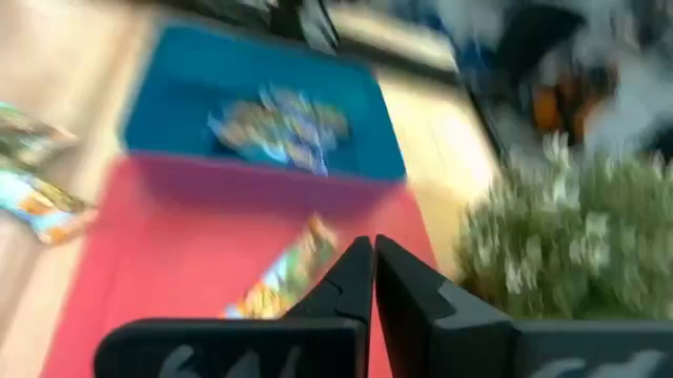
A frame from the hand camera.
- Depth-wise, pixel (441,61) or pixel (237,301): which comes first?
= pixel (237,301)
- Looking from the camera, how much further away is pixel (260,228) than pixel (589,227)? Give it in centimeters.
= 13.3
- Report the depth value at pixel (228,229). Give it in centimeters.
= 31.2
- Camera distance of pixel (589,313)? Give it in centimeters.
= 20.1
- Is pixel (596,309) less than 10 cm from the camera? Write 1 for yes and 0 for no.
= 0
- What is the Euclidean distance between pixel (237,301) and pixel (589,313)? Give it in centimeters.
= 24.5
